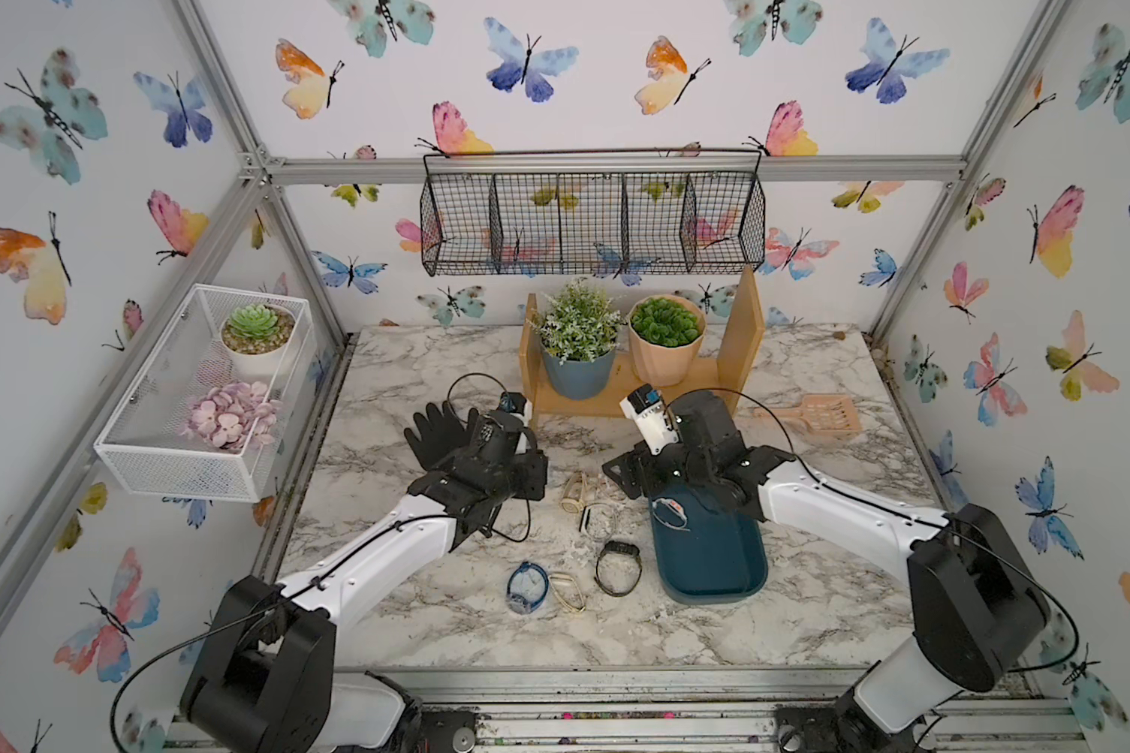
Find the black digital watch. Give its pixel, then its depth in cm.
(622, 546), 87.4 cm
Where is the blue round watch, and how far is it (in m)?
(528, 583), 0.890 m
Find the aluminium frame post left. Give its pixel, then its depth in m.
(264, 183), 0.947 m
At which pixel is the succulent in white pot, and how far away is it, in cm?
(254, 338), 72.6 cm
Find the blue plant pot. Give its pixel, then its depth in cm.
(582, 380), 104.4 cm
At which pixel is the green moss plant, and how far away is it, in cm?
(663, 321), 98.1 cm
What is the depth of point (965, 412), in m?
0.966
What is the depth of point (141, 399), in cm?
65.1
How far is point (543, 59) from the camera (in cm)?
84.8
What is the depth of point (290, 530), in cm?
95.4
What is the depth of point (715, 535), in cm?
92.9
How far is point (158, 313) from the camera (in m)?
0.718
